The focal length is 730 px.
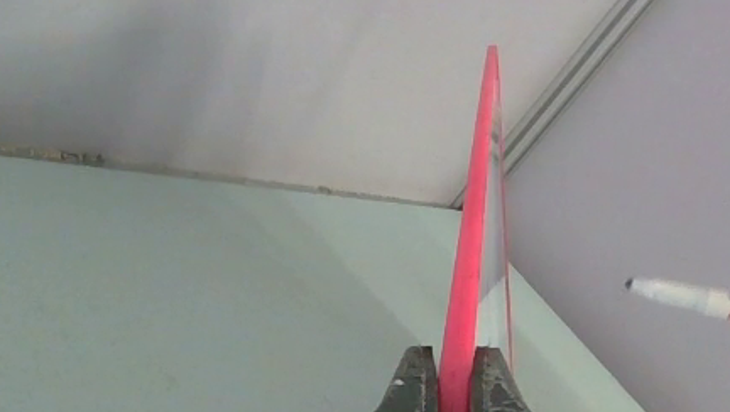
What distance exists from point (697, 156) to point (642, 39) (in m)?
0.17

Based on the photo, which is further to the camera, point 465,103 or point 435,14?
point 465,103

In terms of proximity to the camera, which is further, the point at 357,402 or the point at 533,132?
the point at 533,132

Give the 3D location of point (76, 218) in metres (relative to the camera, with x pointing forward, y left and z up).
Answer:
(0.511, 0.186, -0.010)

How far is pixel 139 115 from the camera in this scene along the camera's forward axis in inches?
23.35

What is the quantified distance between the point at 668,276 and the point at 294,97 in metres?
0.50

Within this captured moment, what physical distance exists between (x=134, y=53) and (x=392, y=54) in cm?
25.2

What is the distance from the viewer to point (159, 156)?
0.63 meters

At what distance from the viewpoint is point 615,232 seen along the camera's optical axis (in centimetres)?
89.3

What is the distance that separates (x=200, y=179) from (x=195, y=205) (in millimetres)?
46

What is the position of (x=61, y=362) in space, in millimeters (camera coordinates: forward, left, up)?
(403, 158, -84)

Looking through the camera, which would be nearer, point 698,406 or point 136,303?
point 136,303

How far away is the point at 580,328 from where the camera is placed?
911mm

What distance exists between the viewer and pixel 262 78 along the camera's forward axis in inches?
25.24

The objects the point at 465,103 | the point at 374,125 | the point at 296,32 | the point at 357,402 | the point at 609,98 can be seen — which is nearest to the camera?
the point at 357,402

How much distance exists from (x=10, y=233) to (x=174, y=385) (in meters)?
0.13

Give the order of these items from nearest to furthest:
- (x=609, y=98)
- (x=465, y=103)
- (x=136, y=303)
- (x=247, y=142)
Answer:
(x=136, y=303) < (x=247, y=142) < (x=465, y=103) < (x=609, y=98)

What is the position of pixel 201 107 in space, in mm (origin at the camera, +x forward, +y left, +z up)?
(623, 128, 78)

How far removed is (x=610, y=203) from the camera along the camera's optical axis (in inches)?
35.44

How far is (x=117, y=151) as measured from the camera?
60.3 centimetres

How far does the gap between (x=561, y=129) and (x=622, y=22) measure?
5.97 inches

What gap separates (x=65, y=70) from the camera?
531 mm

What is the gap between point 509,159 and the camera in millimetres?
980
